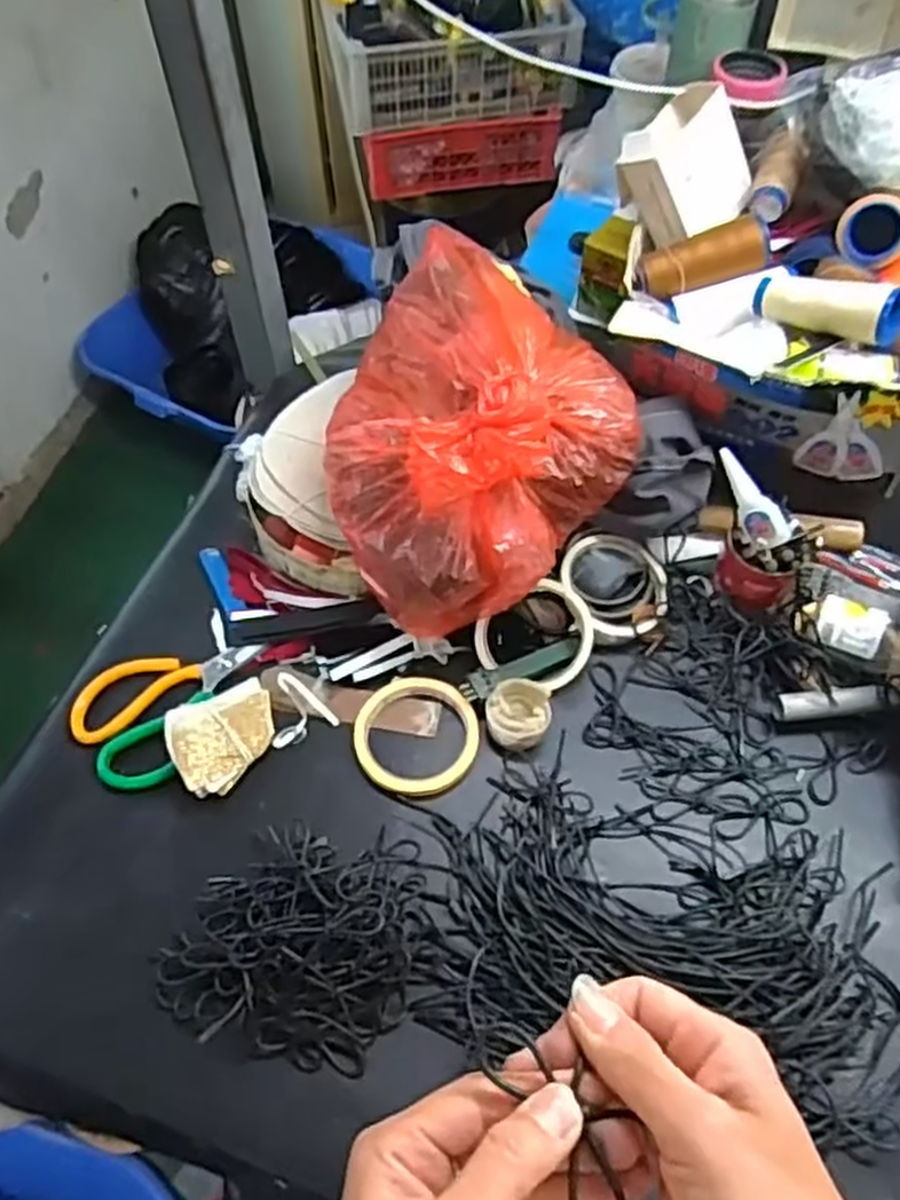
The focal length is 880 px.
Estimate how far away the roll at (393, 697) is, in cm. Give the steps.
Endpoints: (351, 738), (480, 738)
True span ~ 9.9 cm
Span in pixels = 480 - 351 = 129 px
Depth = focal length * true span / span in pixels = 880 * 9.9 / 129 = 67.5 cm
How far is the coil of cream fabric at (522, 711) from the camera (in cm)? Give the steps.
Endpoints: (518, 679), (518, 752)
True span ~ 5.6 cm
Span in pixels = 752 - 679 = 73 px
Depth = focal length * true span / span in pixels = 880 * 5.6 / 73 = 67.5 cm
